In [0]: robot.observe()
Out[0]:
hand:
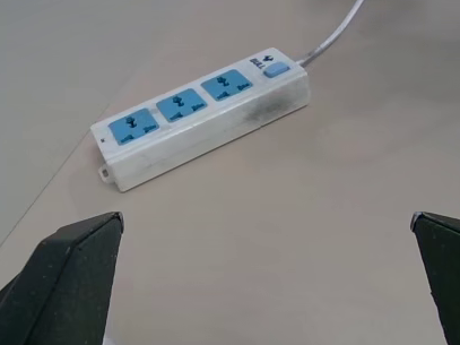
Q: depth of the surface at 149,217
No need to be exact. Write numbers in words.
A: thirty-one centimetres
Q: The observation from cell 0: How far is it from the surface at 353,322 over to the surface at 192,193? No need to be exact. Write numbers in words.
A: fourteen centimetres
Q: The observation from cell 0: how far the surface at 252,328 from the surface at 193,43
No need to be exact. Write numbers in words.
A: thirty-one centimetres
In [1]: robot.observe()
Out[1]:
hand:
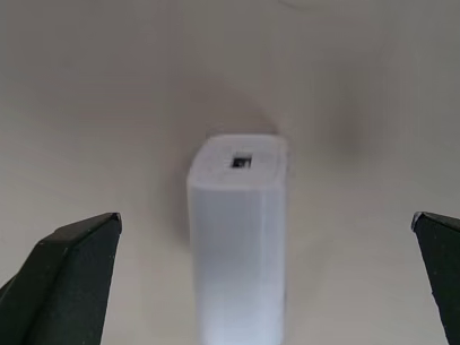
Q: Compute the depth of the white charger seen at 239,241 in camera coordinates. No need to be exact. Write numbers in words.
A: eleven centimetres
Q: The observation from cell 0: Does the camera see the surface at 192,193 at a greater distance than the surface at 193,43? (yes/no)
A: no
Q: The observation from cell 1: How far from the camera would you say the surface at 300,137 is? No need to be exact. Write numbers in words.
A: thirteen centimetres
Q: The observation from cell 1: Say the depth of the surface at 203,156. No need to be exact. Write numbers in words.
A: twelve centimetres
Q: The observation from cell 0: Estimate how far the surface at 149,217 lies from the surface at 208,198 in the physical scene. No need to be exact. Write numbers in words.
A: four centimetres
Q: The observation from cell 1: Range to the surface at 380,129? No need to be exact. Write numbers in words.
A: thirteen centimetres
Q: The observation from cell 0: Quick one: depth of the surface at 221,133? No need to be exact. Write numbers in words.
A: thirty-four centimetres
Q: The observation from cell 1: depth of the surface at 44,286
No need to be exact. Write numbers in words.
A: seven centimetres
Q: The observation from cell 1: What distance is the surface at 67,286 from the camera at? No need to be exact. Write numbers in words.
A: seven centimetres
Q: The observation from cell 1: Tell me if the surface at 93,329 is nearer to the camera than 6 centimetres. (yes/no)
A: no
